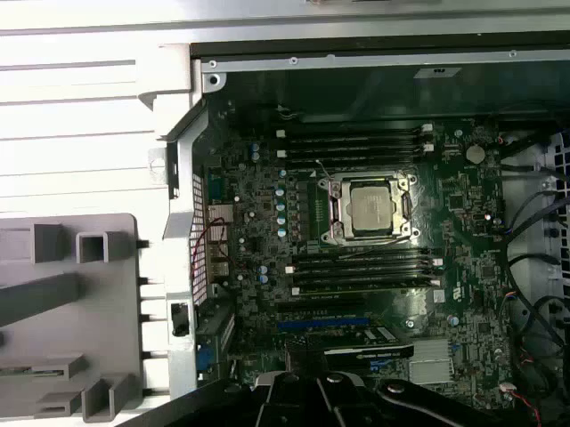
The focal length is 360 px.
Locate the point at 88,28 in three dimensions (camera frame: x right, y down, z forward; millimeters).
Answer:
(-133, -130, 239)

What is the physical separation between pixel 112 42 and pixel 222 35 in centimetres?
8.1

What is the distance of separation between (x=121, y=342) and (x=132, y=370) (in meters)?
0.024

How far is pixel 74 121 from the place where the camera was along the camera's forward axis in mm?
257

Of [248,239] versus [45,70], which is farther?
[248,239]

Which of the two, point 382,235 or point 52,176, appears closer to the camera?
point 52,176

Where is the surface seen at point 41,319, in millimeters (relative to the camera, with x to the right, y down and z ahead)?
(-190, 81, 274)

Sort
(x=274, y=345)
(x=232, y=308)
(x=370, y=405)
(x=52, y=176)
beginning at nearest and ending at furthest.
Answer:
(x=370, y=405), (x=52, y=176), (x=232, y=308), (x=274, y=345)

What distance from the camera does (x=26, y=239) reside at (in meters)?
0.278

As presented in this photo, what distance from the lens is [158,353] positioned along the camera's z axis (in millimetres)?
281

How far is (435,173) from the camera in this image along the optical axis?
14.42 inches

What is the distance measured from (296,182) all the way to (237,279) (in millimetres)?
115

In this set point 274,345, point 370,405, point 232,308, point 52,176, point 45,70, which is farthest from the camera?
point 274,345

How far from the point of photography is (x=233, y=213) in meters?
0.357

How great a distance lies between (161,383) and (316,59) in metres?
0.270

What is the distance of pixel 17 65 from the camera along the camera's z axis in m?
0.247

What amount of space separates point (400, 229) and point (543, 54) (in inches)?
7.45

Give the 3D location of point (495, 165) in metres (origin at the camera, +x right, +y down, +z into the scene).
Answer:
(0.222, -0.055, 0.367)

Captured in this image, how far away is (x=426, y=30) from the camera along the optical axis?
0.713ft

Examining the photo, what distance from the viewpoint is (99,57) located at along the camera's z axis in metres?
0.245

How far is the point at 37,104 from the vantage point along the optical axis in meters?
0.253

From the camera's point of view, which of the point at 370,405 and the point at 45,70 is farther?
the point at 45,70

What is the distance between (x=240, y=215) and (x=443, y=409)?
0.282 m
